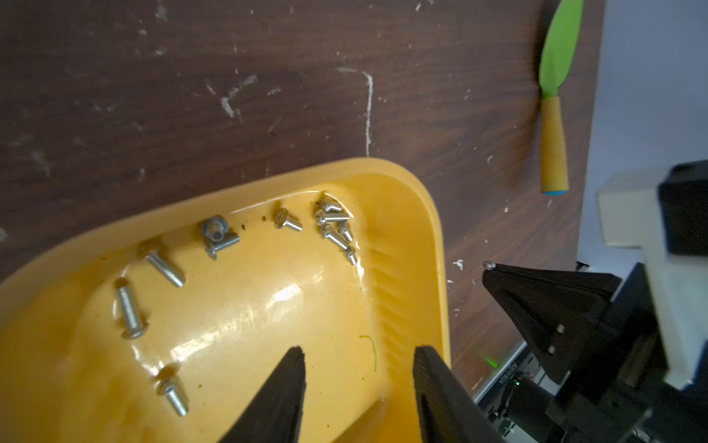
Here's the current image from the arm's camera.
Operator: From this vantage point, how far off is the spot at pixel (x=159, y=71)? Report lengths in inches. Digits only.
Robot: 4
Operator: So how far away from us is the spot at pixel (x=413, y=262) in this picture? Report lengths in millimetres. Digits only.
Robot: 146
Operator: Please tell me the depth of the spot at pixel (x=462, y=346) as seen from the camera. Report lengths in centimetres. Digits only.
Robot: 29
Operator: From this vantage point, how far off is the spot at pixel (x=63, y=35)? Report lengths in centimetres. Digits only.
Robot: 9
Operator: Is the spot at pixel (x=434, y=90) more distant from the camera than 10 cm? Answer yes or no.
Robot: Yes.
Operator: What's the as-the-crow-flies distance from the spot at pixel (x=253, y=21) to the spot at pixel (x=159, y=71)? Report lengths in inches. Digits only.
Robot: 2
